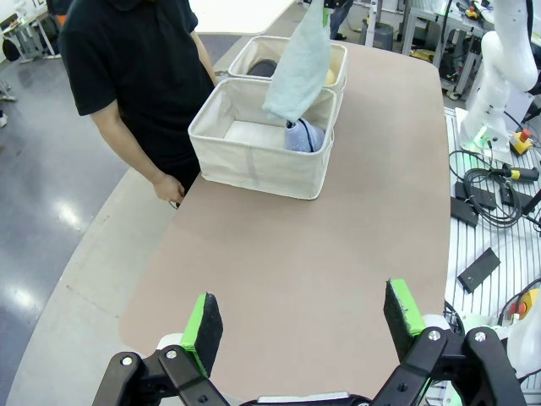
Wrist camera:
Q: What's the camera's distance to the lavender-blue towel at (302, 136)?
A: 21.6 in
Q: If I'm looking through this camera, how far away is the grey-teal cone towel at (300, 63)?
A: 18.5 in
Q: camera to the spot at pixel (67, 117) distance pls
A: 93.4 in
